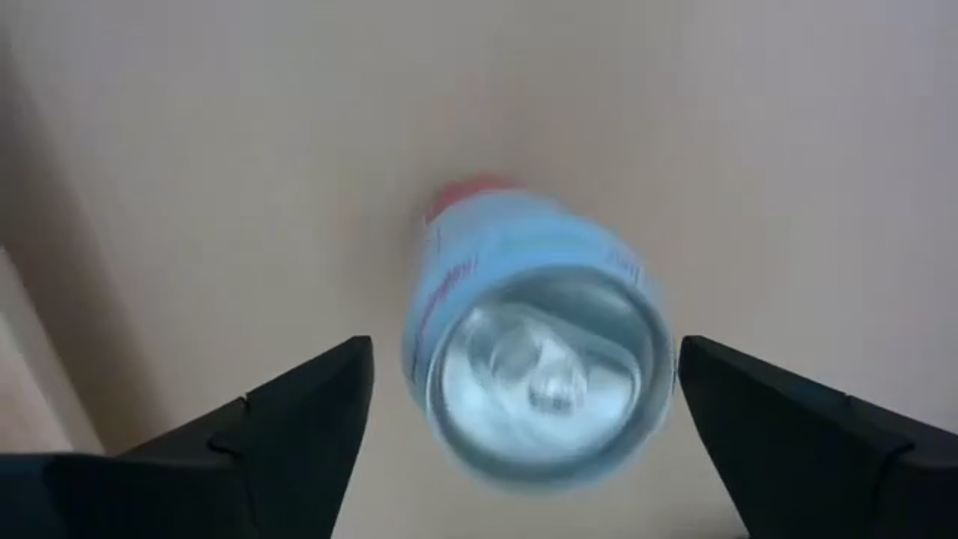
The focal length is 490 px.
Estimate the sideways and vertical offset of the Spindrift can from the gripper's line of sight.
0.1in right and 0.1in up
